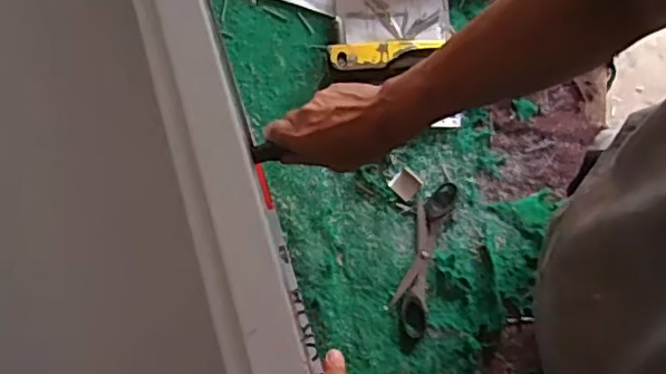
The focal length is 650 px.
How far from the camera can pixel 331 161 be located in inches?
24.48

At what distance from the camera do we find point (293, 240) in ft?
2.35

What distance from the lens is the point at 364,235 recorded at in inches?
28.43

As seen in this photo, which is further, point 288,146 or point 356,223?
point 356,223

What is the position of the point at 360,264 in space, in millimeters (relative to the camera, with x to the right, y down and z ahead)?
(30, 84, 712)

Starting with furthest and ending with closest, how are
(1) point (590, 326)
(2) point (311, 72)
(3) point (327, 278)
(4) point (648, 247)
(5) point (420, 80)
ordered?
(2) point (311, 72) → (3) point (327, 278) → (5) point (420, 80) → (1) point (590, 326) → (4) point (648, 247)

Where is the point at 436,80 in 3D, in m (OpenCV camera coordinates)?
(0.084, -0.086, 0.528)

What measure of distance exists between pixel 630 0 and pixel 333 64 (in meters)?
0.38

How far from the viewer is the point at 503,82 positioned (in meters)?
0.52

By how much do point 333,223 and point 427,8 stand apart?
0.30 meters

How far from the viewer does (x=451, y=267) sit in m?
0.70

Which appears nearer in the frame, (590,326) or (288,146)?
(590,326)

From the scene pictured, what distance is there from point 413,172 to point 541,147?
0.506ft

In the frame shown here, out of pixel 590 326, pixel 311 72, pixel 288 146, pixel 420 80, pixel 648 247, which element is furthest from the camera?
pixel 311 72

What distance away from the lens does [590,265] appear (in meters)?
0.39

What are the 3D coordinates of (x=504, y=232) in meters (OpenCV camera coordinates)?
(0.189, 0.050, 0.716)

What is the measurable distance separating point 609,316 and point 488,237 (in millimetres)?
345

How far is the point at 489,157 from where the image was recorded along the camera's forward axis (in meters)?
0.75

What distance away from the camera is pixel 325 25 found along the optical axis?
31.69 inches

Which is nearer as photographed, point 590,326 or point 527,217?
point 590,326

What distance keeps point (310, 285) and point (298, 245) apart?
0.153 feet

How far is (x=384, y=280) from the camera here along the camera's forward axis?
0.70m

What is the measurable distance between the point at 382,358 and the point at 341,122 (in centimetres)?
25.5
